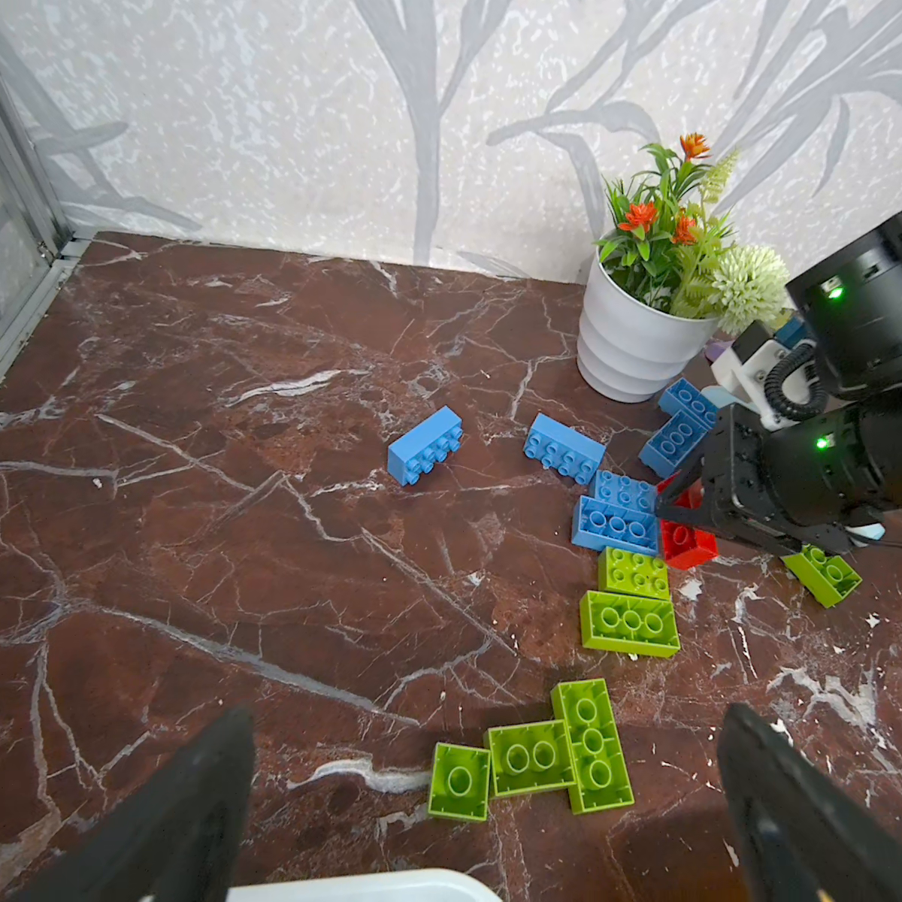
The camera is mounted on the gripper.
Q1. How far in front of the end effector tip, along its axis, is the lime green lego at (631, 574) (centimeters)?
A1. Approximately 23.6 centimeters.

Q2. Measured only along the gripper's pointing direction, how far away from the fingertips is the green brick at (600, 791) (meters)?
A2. It's 0.119 meters.

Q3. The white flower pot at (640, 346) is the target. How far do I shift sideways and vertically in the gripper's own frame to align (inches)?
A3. The alignment correction needed for the white flower pot at (640, 346) in the end effector's frame is 5.5 inches right and 1.4 inches down.

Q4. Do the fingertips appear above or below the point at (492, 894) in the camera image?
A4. The fingertips appear above the point at (492, 894) in the camera image.

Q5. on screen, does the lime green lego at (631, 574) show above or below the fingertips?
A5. In the image, the lime green lego at (631, 574) is above the fingertips.

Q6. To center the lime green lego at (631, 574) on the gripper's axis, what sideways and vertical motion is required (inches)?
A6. Aligning the claw with the lime green lego at (631, 574) in the gripper frame takes 4.4 inches right and 6.3 inches down.

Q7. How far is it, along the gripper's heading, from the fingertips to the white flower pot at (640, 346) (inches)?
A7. Something like 14.4 inches.

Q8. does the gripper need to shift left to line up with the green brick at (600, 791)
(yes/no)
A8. no

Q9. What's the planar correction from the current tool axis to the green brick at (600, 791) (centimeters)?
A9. To line the gripper up with the green brick at (600, 791) in its own frame, it should move 7.0 centimeters right and 21.3 centimeters down.

